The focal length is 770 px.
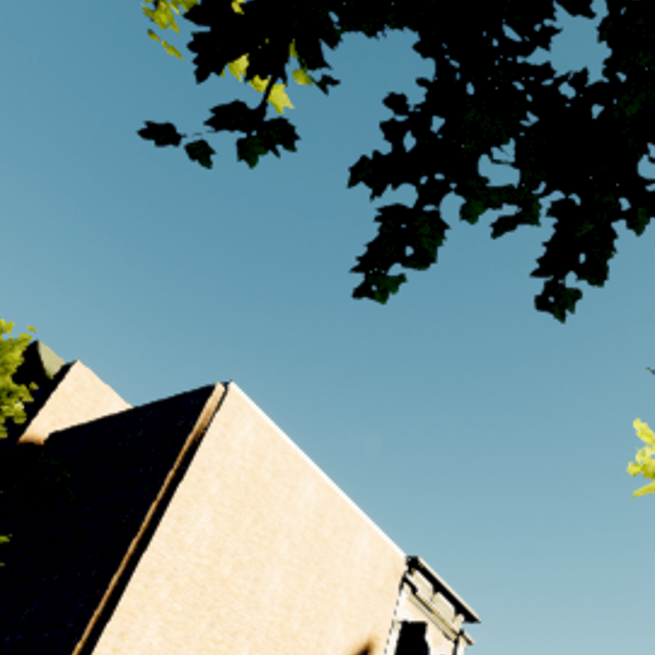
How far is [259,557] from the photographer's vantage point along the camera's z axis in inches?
648

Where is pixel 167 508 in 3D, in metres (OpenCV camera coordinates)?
(-2.88, 3.44, 15.05)

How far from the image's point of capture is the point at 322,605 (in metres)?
17.5

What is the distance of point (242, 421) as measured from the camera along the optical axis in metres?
17.1

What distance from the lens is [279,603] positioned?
16.6 meters

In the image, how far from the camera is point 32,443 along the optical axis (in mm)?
20318

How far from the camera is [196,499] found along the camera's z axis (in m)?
15.6

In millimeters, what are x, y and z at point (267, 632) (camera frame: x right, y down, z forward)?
(-1127, 6286, 16095)

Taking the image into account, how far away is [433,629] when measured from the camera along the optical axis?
2066 cm

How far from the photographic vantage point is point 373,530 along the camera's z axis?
19.6m

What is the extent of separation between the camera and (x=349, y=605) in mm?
18204
